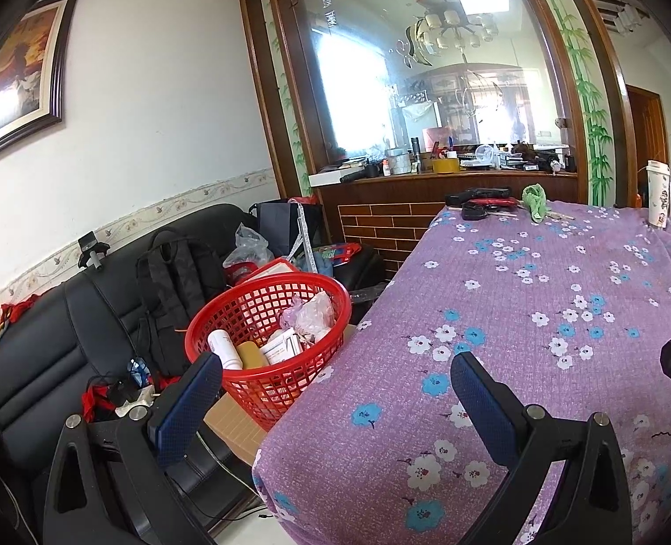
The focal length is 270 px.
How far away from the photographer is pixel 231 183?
58.02 inches

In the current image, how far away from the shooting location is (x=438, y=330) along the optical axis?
0.275m

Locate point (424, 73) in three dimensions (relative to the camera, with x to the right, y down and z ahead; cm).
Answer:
(39.3, -88.3, 91.6)

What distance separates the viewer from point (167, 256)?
2.493ft

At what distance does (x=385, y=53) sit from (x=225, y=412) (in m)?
1.471

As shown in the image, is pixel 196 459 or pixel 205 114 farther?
pixel 205 114

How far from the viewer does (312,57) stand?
1.170 m

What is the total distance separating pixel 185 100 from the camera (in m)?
1.121

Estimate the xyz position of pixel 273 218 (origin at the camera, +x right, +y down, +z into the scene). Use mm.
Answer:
(-281, -246, 1201)

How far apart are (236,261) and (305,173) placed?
0.723 m

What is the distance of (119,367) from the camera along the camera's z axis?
0.712 meters

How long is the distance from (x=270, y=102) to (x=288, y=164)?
1.305 feet

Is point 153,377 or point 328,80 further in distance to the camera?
point 328,80

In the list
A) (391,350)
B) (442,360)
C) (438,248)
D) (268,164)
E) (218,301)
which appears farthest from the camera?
(268,164)

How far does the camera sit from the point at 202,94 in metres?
1.193

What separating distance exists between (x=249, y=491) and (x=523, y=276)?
31.43 inches

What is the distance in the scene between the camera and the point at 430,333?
0.273 meters
